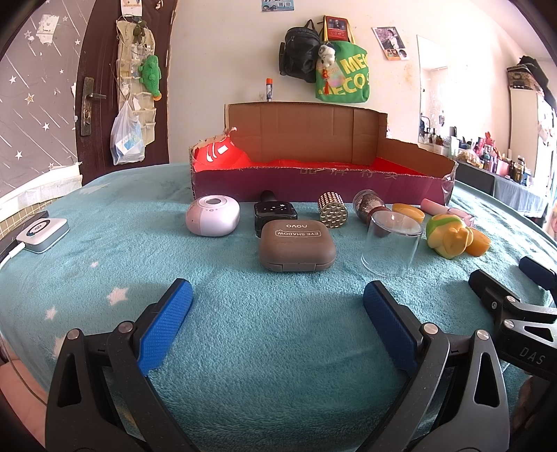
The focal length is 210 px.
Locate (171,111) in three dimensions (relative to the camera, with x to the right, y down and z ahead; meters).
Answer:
(-0.717, -0.752, 1.195)

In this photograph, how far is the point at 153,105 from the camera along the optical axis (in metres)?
0.96

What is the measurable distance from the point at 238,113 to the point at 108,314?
1.455ft

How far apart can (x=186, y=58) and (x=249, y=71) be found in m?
0.47

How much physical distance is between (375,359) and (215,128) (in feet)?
4.66

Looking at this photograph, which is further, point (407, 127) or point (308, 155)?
point (407, 127)

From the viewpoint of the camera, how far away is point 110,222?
18.7cm

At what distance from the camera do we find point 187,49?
1.00 m

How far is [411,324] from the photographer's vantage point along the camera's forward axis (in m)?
0.06

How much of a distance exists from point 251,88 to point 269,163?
990mm

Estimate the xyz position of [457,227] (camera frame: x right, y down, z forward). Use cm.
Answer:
(14.3, 0.5, 12.5)

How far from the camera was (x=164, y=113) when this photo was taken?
1162mm

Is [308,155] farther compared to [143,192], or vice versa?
[308,155]

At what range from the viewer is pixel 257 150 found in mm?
457

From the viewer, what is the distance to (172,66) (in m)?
1.05

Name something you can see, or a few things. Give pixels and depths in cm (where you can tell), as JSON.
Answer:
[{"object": "cardboard box", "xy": [313, 184], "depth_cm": 22.9}, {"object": "clear cup", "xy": [391, 243]}, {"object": "teal blanket", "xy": [243, 347], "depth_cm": 8.0}, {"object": "eye shadow case", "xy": [297, 250], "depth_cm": 12.6}]

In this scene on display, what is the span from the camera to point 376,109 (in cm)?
114.3

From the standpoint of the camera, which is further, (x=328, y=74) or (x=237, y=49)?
(x=237, y=49)
